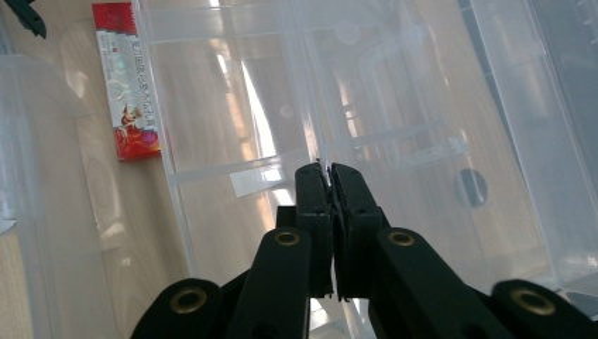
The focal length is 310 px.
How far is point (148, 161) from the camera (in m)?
0.276
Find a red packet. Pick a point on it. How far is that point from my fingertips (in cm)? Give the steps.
Where the fingertips would meet: pixel (322, 192), depth ≈ 11.2 cm
Red packet: pixel (123, 64), depth ≈ 27.4 cm
Forward = object depth - fingertip depth = 27.4 - 11.2 = 16.2 cm
Right of the fingertips ≈ -16.6 cm
Down from the fingertips ≈ -10.4 cm
Total distance = sqrt(forward^2 + right^2 + down^2) = sqrt(16.2^2 + (-16.6)^2 + (-10.4)^2) = 25.4 cm
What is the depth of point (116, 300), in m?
0.253
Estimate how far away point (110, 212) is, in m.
0.262
